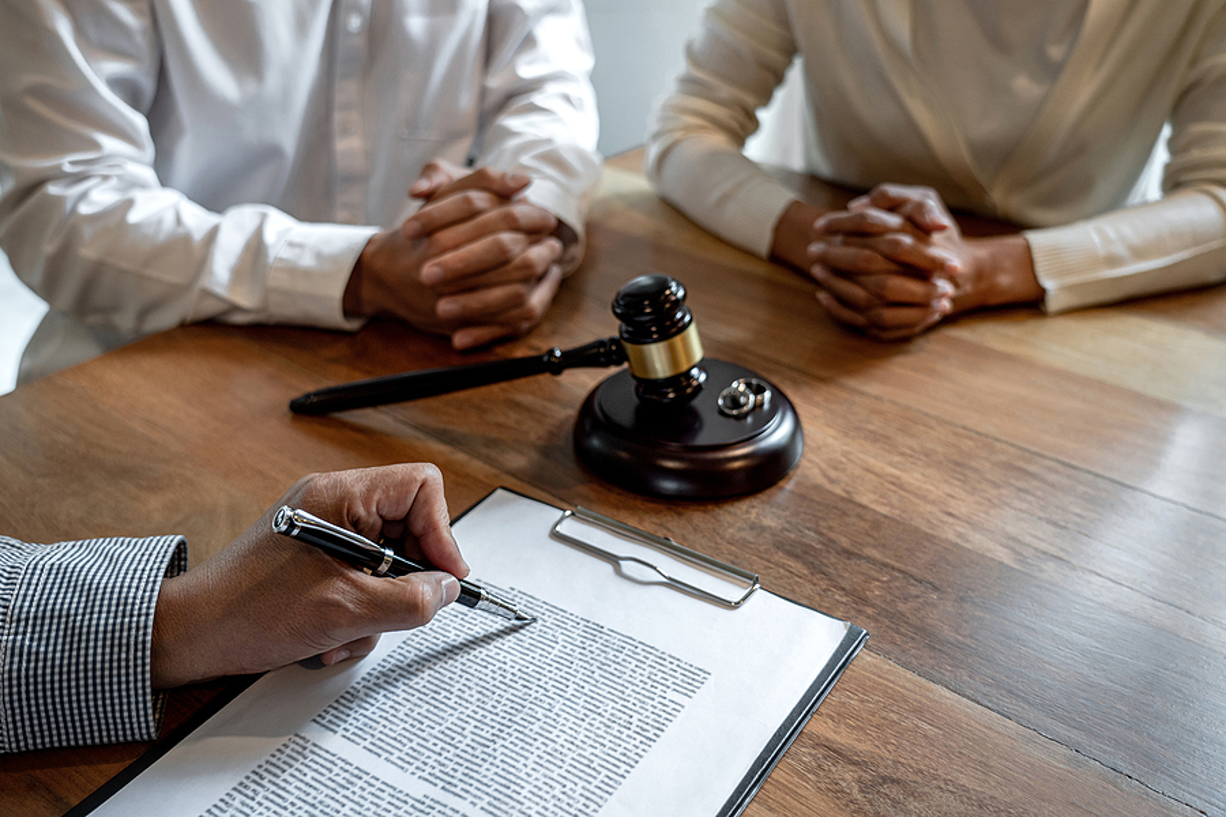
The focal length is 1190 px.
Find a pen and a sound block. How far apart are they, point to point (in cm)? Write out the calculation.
Pen: at (379, 557), depth: about 46.9 cm
Sound block: at (689, 437), depth: about 57.8 cm
Difference across the image: about 13.7 cm
Depth difference = 57.8 - 46.9 = 10.9 cm
Total distance = sqrt(difference across the image^2 + depth difference^2) = sqrt(13.7^2 + 10.9^2) = 17.5 cm
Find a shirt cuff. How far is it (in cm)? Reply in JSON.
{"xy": [315, 275], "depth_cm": 73.1}
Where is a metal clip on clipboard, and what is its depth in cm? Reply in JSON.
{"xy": [661, 548], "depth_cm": 54.1}
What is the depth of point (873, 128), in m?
0.963
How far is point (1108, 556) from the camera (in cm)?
53.5
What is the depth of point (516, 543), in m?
0.548
